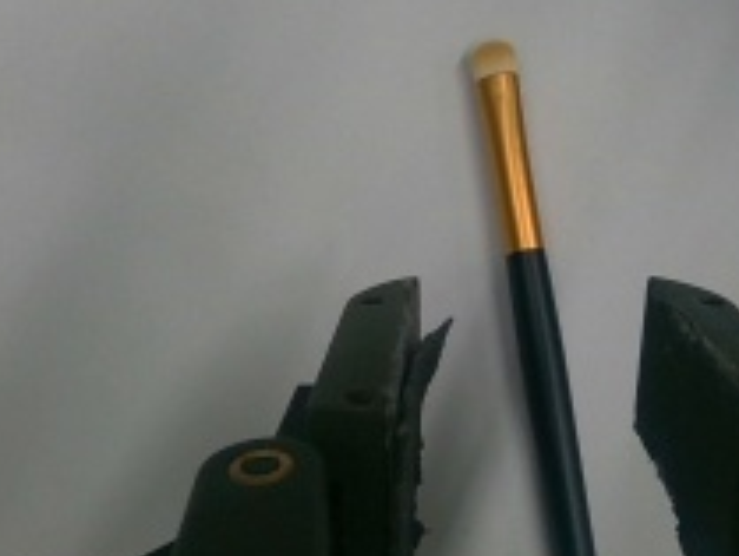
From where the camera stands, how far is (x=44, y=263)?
15.0 centimetres

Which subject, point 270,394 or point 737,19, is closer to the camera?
point 270,394

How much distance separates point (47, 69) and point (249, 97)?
0.127ft

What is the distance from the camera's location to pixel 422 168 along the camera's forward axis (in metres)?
0.156

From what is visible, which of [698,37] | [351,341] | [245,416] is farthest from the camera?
[698,37]

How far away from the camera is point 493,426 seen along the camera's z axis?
14.5cm

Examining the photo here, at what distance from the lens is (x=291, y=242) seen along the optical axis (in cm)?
15.2

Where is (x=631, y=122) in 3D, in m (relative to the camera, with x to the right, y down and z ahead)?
(0.056, -0.034, 0.160)

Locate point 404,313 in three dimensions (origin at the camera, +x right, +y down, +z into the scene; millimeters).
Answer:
(5, 4, 96)

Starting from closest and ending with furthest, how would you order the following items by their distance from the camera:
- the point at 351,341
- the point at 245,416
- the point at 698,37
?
the point at 351,341 → the point at 245,416 → the point at 698,37

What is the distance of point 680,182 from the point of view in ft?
0.516

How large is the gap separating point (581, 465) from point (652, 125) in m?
0.074

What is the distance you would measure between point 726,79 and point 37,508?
0.532ft

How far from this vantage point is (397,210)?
154 millimetres

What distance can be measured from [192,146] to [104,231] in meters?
0.023

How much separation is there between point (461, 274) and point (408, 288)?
4.7cm

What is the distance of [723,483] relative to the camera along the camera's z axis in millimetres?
74

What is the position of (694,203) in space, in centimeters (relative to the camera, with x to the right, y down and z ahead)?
(6.9, -1.6, 15.6)

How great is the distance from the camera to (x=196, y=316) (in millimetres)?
149

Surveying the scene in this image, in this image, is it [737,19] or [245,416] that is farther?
[737,19]

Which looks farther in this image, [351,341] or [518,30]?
[518,30]

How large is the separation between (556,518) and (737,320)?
0.066 meters

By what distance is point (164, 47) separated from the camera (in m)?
0.161
